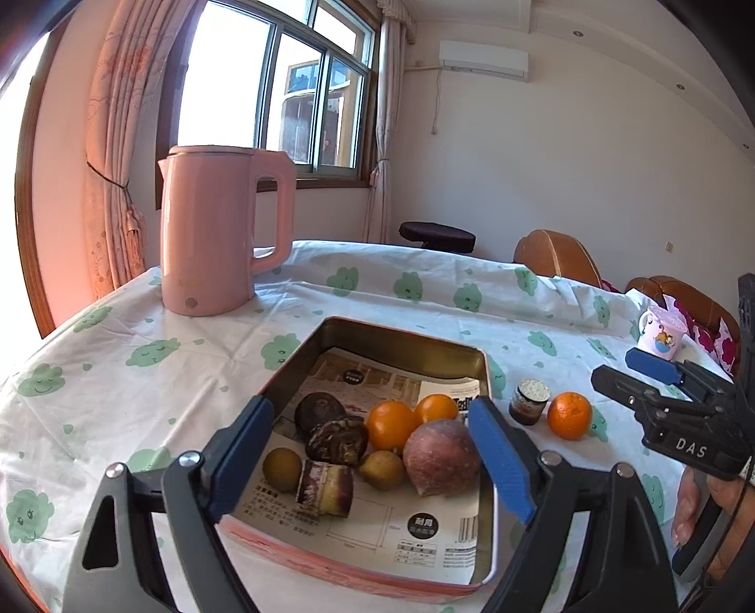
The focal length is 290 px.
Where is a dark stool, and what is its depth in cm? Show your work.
Pixel: (436, 235)
Edges: (398, 230), (475, 243)
Apparent size = sqrt((475 - 398)^2 + (243 - 230)^2) = 78 px
Actual size: about 58.3 cm
Distance from the camera = focal length * actual size / apparent size = 290 * 58.3 / 78 = 216.8 cm
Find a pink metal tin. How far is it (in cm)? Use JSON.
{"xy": [391, 336], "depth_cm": 26.1}
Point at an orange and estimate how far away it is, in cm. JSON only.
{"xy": [569, 415], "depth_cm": 19.3}
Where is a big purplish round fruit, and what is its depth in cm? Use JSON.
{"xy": [441, 458], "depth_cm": 14.2}
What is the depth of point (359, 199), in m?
2.17
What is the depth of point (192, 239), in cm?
29.1
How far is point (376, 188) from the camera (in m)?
2.20
